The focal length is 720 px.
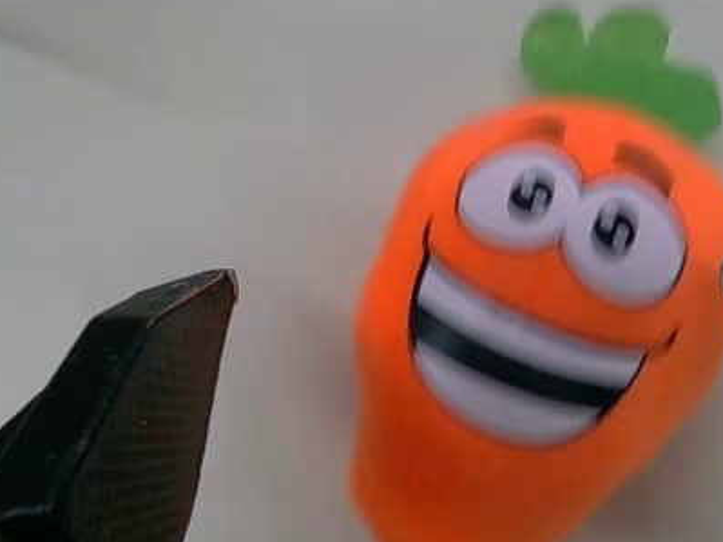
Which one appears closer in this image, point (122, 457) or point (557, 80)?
point (122, 457)

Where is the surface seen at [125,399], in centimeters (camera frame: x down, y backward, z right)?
(1.2, -7.1, -2.3)

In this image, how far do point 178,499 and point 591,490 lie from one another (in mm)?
65

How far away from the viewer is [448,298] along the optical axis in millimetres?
115

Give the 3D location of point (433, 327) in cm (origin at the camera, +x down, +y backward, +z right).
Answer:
(0.9, -11.4, 1.2)

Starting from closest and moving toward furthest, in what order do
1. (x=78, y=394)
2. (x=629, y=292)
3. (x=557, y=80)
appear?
(x=78, y=394), (x=629, y=292), (x=557, y=80)

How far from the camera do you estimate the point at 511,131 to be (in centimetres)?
12.6

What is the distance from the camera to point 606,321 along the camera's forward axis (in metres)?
0.110

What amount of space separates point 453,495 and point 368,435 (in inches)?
0.70

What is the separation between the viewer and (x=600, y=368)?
0.109 m

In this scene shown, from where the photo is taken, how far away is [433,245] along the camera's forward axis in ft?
0.388

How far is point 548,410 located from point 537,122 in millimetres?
52

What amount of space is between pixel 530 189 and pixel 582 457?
43 millimetres

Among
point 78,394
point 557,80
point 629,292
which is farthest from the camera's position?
point 557,80

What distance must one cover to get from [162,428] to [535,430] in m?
0.057

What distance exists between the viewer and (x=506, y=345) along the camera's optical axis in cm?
11.1

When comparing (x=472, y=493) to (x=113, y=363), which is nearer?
(x=113, y=363)

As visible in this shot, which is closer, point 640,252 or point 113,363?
point 113,363

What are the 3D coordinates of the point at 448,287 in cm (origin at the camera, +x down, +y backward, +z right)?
(0.3, -11.6, 1.4)

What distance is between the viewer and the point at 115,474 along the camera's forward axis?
6.9cm

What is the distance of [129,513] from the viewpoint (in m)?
0.072

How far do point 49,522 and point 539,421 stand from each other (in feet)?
0.232

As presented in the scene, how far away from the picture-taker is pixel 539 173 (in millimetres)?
118
